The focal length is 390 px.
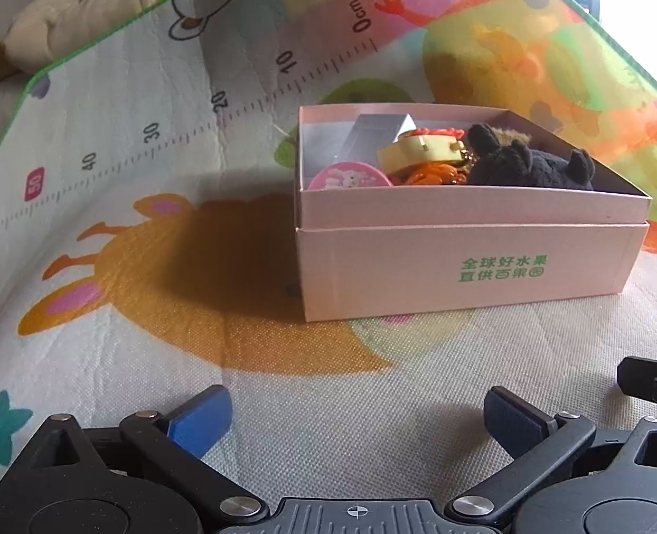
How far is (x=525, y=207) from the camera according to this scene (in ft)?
0.546

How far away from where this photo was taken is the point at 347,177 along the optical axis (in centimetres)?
21.5

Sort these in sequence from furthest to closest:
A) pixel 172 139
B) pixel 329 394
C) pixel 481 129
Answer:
pixel 172 139 → pixel 481 129 → pixel 329 394

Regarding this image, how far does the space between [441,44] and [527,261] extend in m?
0.300

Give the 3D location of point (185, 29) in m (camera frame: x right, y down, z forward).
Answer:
(-0.216, -0.354, 0.482)

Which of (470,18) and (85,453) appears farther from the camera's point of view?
(470,18)

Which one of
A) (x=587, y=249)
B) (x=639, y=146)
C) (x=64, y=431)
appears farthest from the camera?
(x=639, y=146)

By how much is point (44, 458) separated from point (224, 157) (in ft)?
1.310

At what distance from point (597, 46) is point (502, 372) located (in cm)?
42.2

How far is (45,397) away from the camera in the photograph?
0.142 meters

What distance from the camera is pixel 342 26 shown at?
40.0cm

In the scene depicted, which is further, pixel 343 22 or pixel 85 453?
pixel 343 22

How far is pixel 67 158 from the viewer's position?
1.552ft

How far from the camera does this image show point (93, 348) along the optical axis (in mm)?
172

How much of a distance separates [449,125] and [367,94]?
124 mm

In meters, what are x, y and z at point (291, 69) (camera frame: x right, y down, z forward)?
(-0.047, -0.239, 0.434)

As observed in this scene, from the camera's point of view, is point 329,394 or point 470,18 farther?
point 470,18

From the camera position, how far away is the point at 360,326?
0.193 m

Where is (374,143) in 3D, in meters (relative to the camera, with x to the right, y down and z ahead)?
(0.030, -0.084, 0.258)

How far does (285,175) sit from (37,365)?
27.5cm

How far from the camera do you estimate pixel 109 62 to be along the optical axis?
50.2 centimetres

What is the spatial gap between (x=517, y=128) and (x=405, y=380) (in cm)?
26.0

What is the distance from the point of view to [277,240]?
264 millimetres
